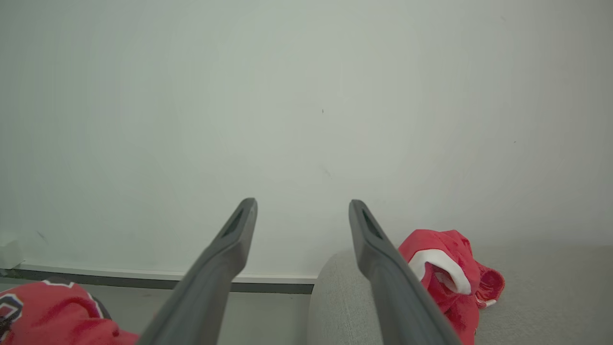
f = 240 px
Please identify which of point (205, 34) and point (402, 309) is nearest the camera.
Point (402, 309).
whether point (169, 111) is farther from the viewer than point (222, 250)
Write 1 for yes and 0 for no.
1
Find the depth of point (566, 126). Give it in centimetres.
61.6 centimeters.
I want to know how far point (566, 126) is from point (400, 34). Give it in centimetres.
54.8 centimeters.
Give me the range from the camera to point (400, 34). Give it in centimetres.
54.9 centimeters.
